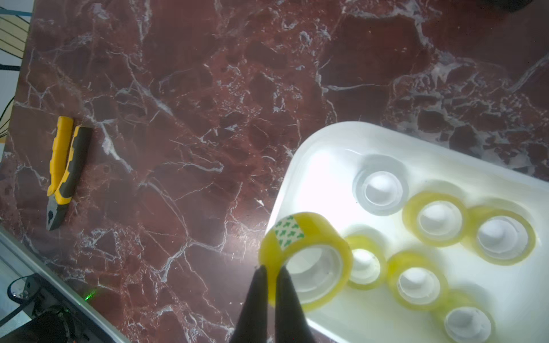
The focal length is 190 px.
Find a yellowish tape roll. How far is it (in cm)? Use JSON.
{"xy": [304, 243], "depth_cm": 9.4}
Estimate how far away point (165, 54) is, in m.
0.259
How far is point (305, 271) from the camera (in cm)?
11.8
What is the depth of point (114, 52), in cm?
27.9
